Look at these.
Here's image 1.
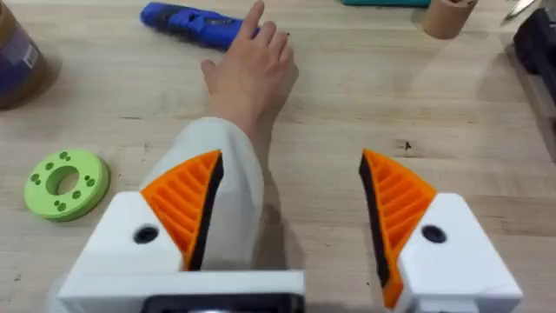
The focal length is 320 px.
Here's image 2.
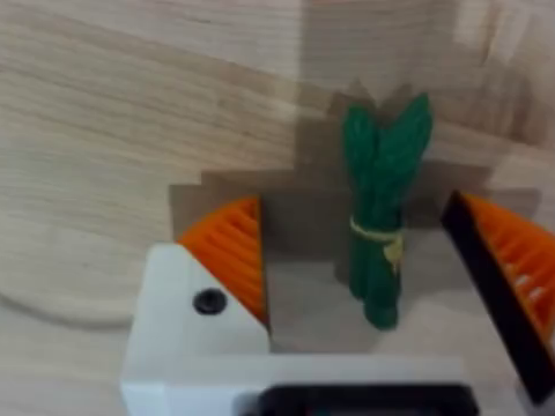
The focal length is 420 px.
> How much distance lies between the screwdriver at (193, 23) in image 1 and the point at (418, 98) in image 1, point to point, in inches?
11.0 inches
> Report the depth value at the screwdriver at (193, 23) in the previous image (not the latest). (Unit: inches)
14.8 inches
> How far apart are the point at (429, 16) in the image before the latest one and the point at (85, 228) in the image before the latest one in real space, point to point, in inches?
17.8 inches
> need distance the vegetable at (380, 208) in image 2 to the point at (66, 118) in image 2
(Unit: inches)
5.3 inches
